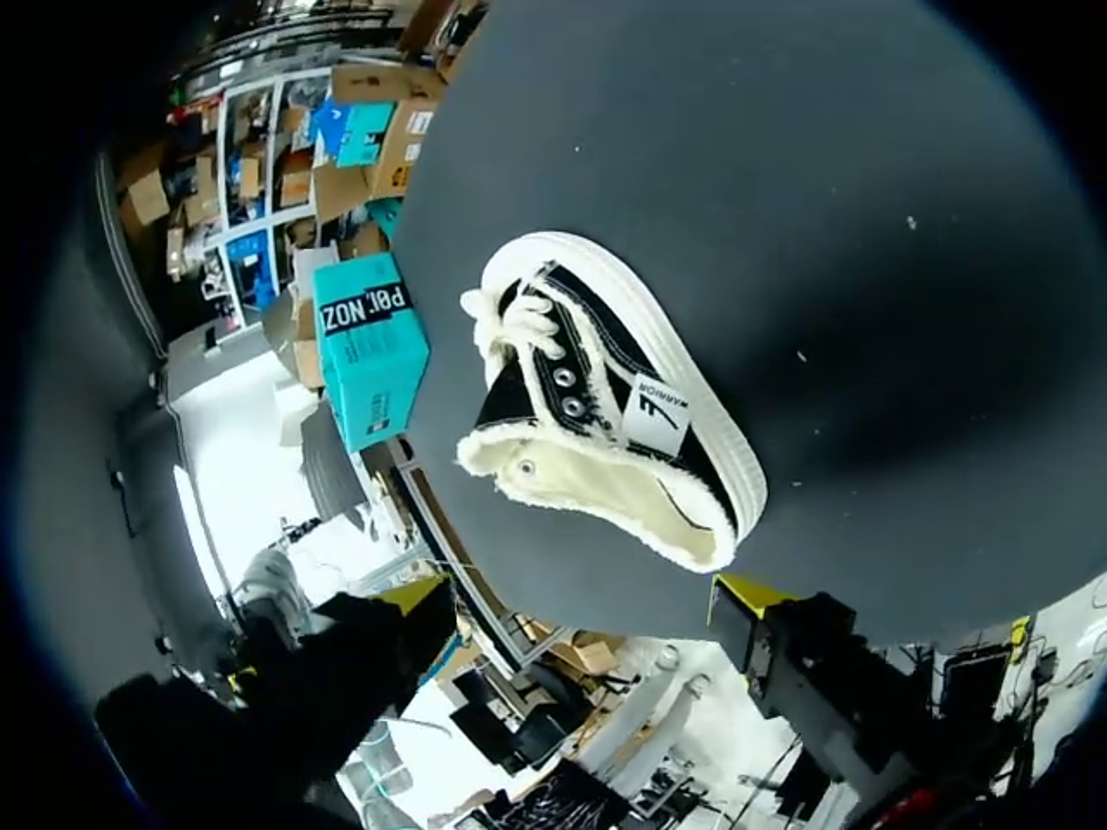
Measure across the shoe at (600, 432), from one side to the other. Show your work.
Real span ~ 13.6 cm
Opposite edges: (570, 509), (653, 300)
Apparent span = sqrt((653 - 570)**2 + (509 - 300)**2) = 225 px
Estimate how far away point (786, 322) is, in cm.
15.8
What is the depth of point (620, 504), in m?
0.221
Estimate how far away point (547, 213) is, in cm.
24.3
